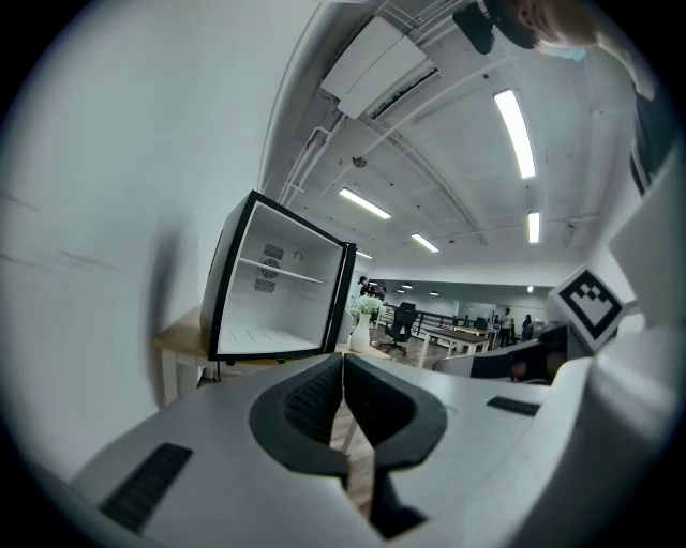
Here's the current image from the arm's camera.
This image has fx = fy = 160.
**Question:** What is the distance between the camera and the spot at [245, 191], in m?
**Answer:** 1.367 meters

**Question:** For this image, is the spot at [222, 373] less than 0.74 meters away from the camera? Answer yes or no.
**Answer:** Yes

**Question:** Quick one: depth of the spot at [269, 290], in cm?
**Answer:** 65.3 centimeters

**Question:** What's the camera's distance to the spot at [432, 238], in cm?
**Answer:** 527.9 centimeters

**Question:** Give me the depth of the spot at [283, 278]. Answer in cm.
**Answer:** 69.9 centimeters

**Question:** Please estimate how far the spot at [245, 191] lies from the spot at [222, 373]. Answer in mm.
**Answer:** 1611 millimeters

